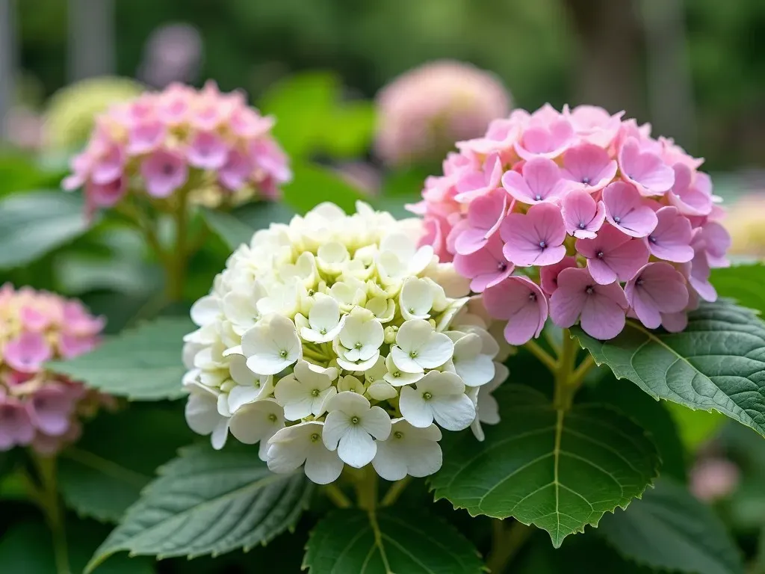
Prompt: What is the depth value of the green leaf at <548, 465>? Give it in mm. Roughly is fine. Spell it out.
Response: Five hundred sixty-seven millimetres.

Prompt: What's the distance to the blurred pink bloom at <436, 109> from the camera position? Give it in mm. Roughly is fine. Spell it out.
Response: One thousand one hundred forty-nine millimetres.

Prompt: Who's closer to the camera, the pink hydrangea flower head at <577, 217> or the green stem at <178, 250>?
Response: The pink hydrangea flower head.

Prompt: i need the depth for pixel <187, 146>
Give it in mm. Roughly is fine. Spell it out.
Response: Seven hundred thirty-six millimetres.

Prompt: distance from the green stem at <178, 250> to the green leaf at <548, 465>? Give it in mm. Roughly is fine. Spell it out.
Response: Three hundred fifty-five millimetres.

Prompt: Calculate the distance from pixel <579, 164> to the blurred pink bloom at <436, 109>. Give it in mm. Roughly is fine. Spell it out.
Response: Five hundred ninety-two millimetres.

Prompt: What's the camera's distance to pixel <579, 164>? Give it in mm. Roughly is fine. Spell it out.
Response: Five hundred seventy-two millimetres.

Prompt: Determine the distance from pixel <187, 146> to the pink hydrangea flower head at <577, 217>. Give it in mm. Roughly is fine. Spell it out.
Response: Two hundred ninety-seven millimetres.

